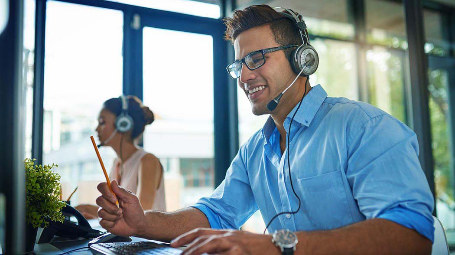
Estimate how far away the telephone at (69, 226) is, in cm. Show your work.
Edge pixels: (36, 239), (103, 233)
Actual size across the line of sight ≈ 23.0 cm
Size in pixels = √((103 - 36)² + (239 - 233)²) = 67 px
Focal length ≈ 390 px
Depth = focal length × actual size / size in pixels = 390 × 23.0 / 67 = 133.9 cm
